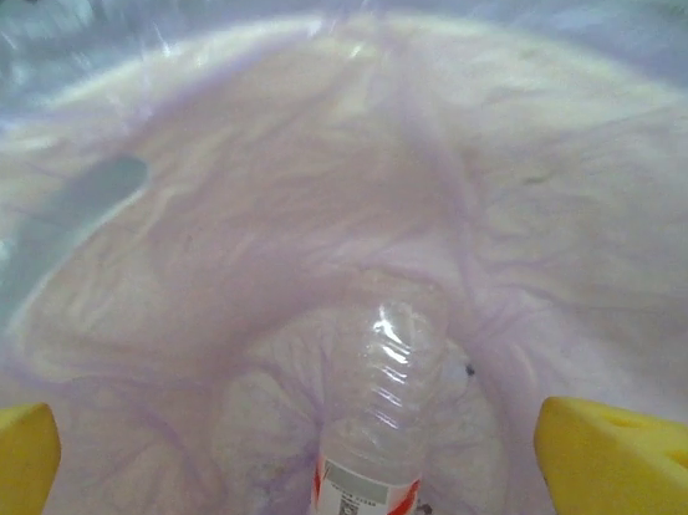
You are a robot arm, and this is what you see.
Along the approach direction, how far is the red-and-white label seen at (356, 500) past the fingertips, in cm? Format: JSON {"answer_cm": 12.2}
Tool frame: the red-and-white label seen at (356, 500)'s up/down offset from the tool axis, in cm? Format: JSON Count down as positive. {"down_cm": 18.7}
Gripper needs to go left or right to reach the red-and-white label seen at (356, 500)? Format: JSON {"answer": "right"}
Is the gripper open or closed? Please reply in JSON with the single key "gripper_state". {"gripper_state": "open"}
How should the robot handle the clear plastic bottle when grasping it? The bottle should be gripped gently, as its thin plastic wall may crumple under excessive force.
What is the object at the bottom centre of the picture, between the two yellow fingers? It is a clear plastic bottle.
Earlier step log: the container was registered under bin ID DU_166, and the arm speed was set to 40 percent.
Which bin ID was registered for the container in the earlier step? Bin ID DU_166.
